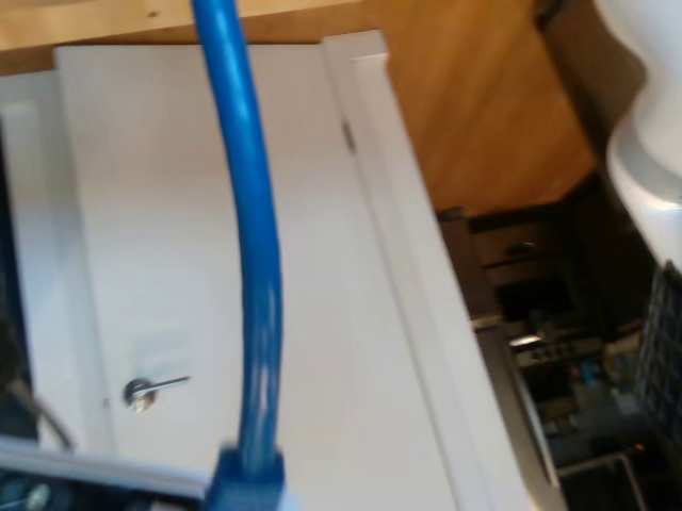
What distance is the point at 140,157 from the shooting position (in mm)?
1836

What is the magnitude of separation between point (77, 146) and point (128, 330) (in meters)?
0.58

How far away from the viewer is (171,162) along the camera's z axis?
1.85 m

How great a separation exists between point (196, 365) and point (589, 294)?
3199 millimetres

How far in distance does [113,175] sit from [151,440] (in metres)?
0.73

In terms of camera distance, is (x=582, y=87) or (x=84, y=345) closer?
(x=84, y=345)

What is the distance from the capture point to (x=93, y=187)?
1758mm

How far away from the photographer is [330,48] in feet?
7.40

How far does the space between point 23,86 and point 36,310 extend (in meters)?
0.73

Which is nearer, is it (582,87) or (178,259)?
(178,259)

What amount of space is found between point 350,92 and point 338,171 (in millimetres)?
349

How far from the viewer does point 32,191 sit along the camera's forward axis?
173.4 centimetres

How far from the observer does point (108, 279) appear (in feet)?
5.35

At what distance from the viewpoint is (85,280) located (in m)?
1.64

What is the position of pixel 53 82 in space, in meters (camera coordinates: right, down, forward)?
(-0.870, -0.504, 1.931)

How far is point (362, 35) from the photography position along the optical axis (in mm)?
2328

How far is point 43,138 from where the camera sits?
6.003 ft

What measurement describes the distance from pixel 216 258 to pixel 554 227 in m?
3.08

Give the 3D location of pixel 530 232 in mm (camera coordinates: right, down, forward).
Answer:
(1185, -135, 4255)

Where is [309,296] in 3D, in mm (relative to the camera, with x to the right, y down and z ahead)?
(-105, 116, 1737)
